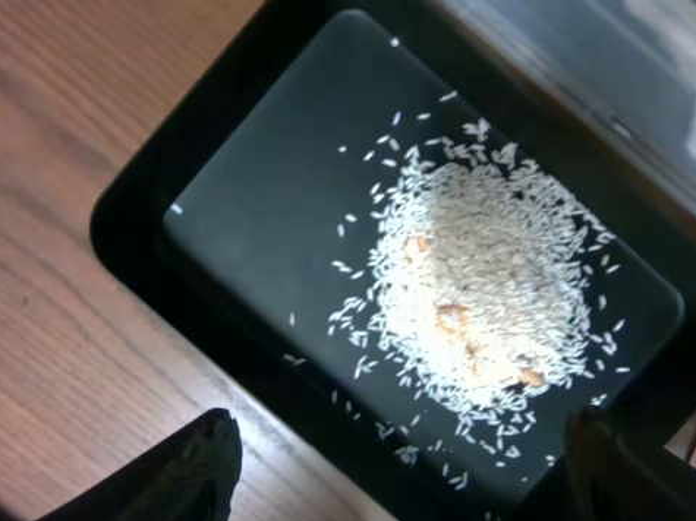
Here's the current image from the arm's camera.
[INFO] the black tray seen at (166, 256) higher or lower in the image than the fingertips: higher
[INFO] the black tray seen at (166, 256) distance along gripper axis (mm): 158
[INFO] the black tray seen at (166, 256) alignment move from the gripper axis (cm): left by 12, down by 4
